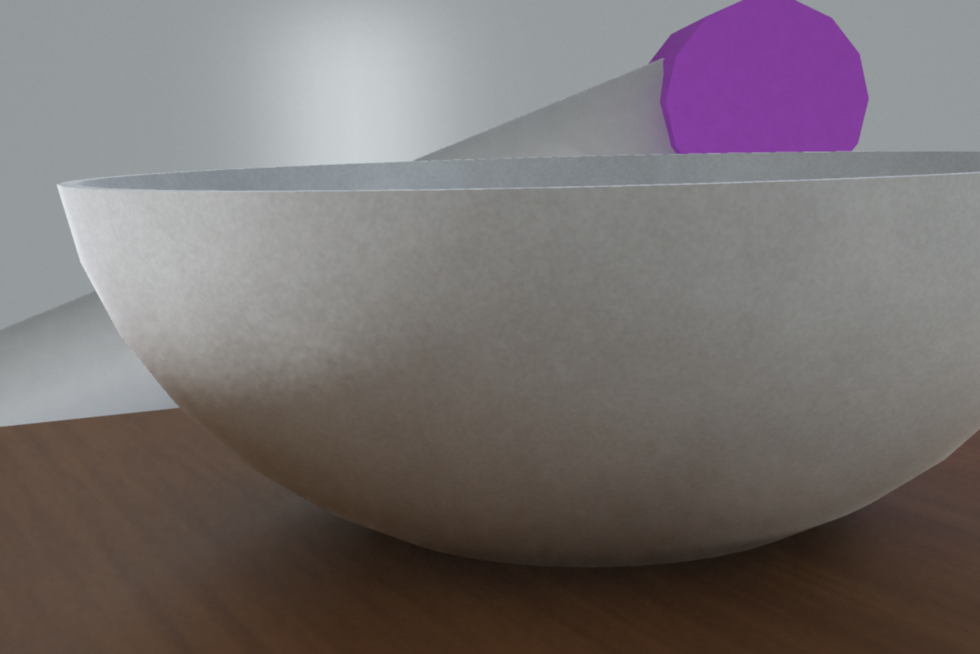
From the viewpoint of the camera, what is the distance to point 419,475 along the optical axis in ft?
0.664

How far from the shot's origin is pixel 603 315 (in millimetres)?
178

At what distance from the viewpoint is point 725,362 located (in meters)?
0.183

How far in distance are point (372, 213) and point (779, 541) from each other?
102 mm

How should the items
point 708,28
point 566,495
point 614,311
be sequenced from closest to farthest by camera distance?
point 614,311 < point 566,495 < point 708,28

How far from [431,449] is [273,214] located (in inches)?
1.51

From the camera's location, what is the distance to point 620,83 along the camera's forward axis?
2.543 ft

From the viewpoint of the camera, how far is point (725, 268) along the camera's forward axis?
0.577ft

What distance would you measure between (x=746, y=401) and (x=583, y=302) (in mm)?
27

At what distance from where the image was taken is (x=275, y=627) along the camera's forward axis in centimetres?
20.7

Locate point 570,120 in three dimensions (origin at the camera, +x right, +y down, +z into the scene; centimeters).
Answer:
(4.2, -10.8, 76.5)

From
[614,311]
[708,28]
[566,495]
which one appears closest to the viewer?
[614,311]

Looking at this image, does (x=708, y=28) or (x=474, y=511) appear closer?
(x=474, y=511)

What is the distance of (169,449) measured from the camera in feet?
1.073

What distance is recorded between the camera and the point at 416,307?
0.596ft

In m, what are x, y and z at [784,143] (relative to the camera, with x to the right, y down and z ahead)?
(0.150, -0.093, 0.742)

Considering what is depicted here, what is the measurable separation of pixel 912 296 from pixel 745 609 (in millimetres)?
53

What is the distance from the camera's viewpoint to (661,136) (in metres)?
0.756

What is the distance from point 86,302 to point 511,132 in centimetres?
24.5

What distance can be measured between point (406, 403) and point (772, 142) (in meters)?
0.581

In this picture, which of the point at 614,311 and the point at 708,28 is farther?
the point at 708,28

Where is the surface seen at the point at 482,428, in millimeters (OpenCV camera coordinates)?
(-1, 13, 191)
